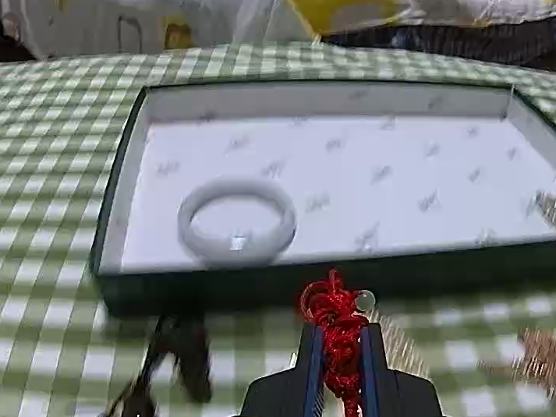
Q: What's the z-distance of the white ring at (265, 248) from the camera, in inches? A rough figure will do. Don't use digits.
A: ten inches
